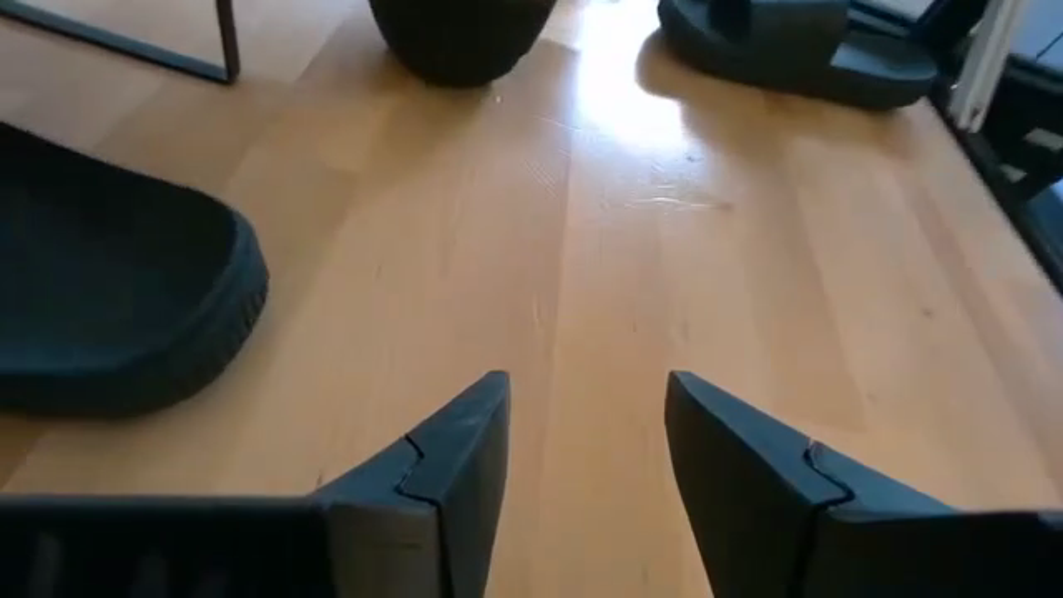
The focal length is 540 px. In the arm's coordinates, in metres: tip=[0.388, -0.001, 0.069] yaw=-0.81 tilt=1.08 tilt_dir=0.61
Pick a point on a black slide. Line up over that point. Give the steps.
Black slide: pixel (135, 276)
Where the gripper would land: (505, 515)
Gap right in the picture ~ -0.121 m
Gap up in the picture ~ 0.054 m
Picture right, in the arm's axes = (cos(yaw), sin(yaw)) = (cos(-0.81), sin(-0.81)) = (0.689, -0.724)
Picture up, in the arm's axes = (-sin(yaw), cos(yaw)) = (0.724, 0.689)
Move = gap right * picture right + gap up * picture up = -0.121 * (0.689, -0.724) + 0.054 * (0.724, 0.689) = (-0.044, 0.125) m
Goal = tip + move = (0.388, -0.001) + (-0.044, 0.125) = (0.344, 0.124) m
Length of the move = sqrt((-0.044)**2 + 0.125**2) = 0.133 m
Lined up before moving (within 0.02 m)? 0.133 >= 0.02, so no
